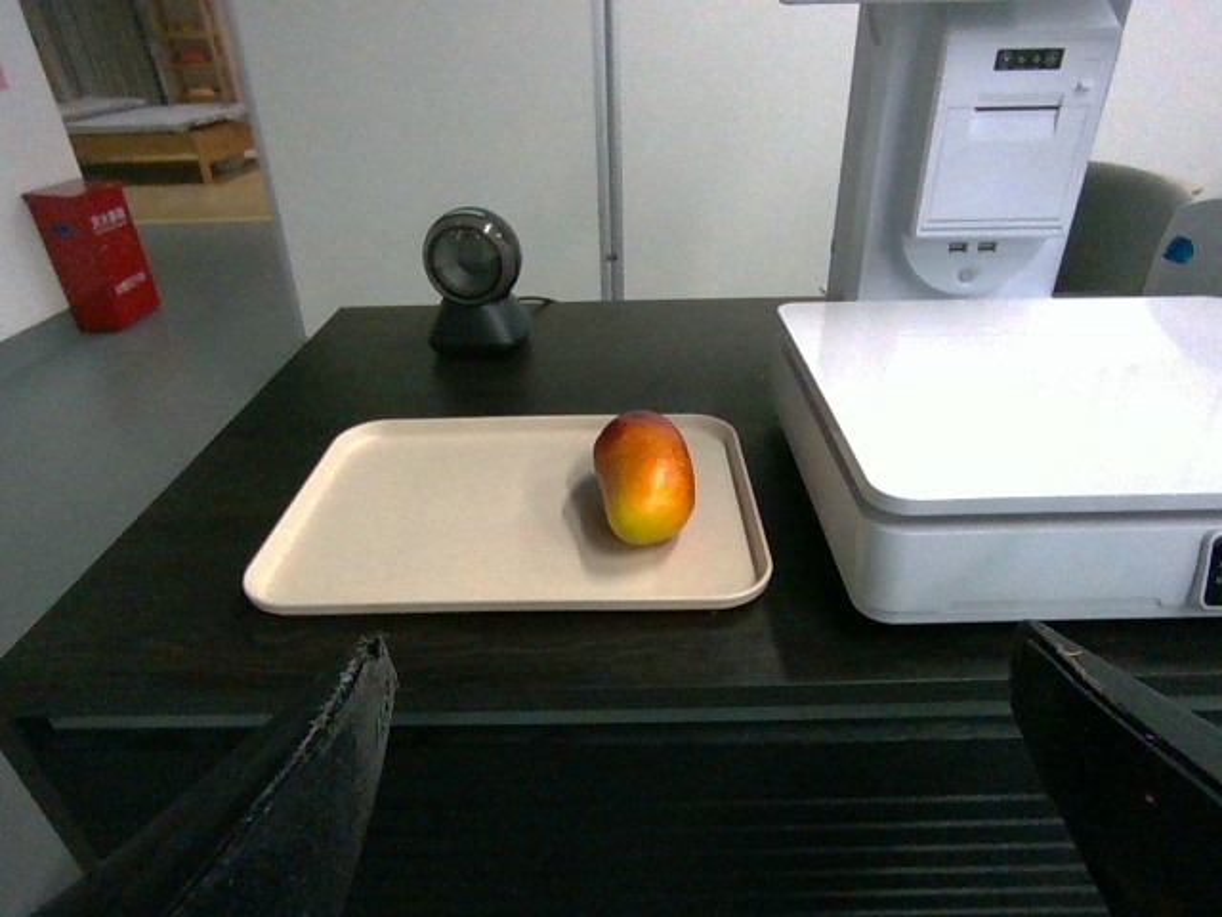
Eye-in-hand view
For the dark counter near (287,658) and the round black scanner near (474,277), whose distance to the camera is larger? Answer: The round black scanner.
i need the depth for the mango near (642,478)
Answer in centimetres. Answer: ~44.8 cm.
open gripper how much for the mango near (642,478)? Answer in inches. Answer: ~2.3 in.
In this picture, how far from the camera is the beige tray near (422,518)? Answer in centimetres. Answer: ~50.3 cm.
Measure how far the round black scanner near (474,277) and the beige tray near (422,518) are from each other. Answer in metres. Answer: ~0.311 m.
